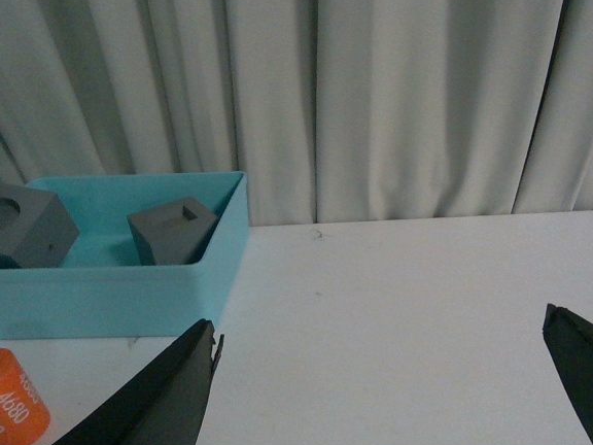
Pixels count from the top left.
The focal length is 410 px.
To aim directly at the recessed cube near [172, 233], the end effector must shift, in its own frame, down.
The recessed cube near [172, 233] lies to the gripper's left.
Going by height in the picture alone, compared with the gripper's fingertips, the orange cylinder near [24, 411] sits lower.
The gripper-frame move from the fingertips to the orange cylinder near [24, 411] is 0.263m to the left, 0.230m down and 0.141m forward.
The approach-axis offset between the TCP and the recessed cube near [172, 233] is 0.347m.
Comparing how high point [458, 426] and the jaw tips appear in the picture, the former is lower.
